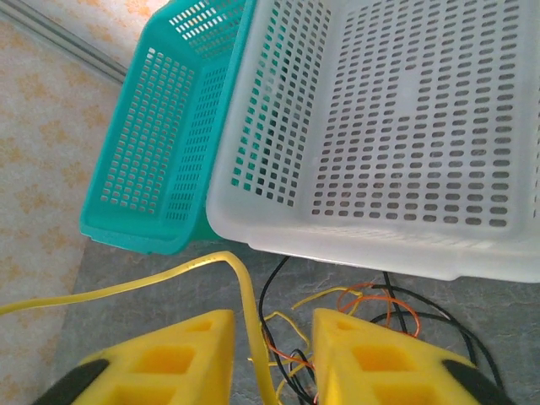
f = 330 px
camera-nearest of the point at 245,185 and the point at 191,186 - the point at 245,185
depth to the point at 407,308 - 10.5 inches
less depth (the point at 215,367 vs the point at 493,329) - the point at 215,367
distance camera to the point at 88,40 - 27.6 inches
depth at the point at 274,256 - 14.3 inches
